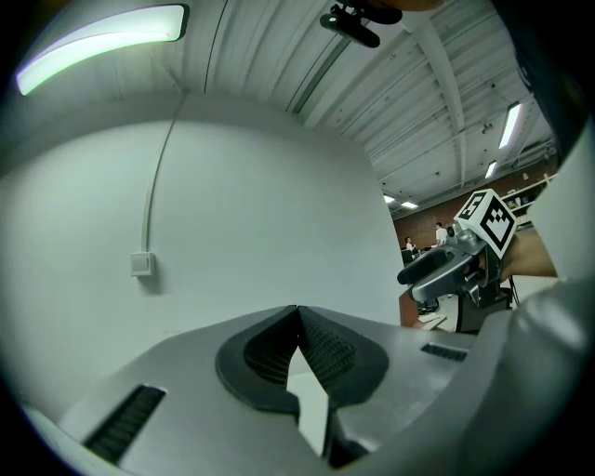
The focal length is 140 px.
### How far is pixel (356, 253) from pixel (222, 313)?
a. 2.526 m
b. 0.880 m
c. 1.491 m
b. 0.880 m

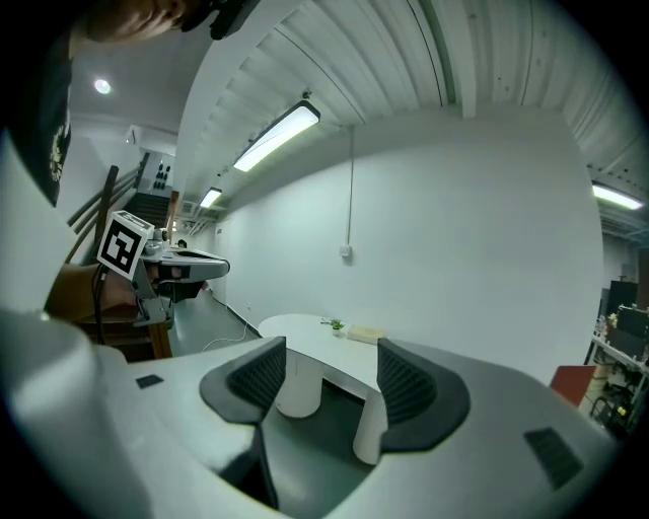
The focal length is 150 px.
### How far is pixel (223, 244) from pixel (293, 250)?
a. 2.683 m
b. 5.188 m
a. 2.683 m

